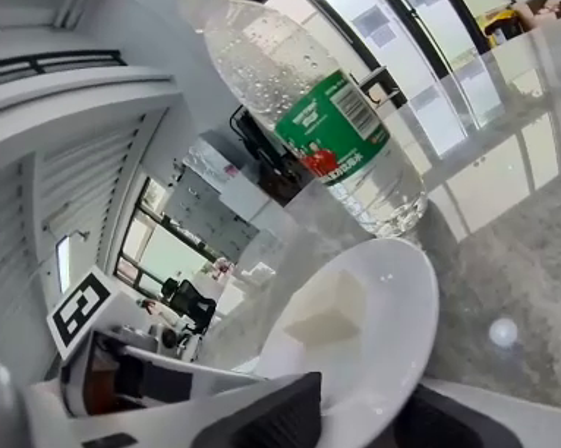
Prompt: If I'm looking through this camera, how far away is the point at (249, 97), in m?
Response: 0.137

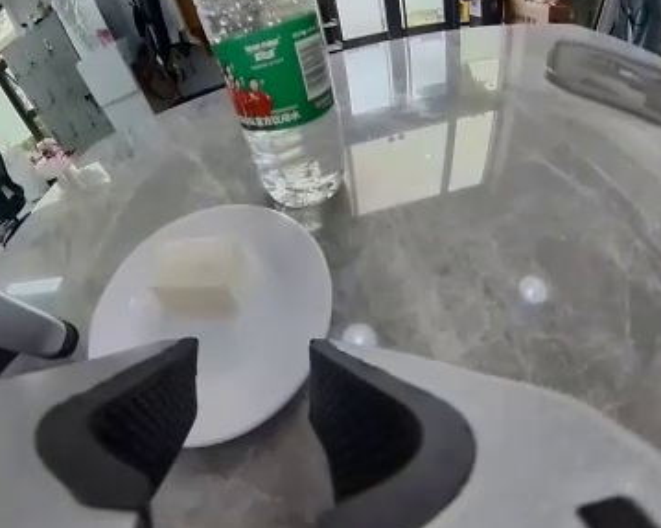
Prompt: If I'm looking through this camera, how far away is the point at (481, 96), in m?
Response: 0.260

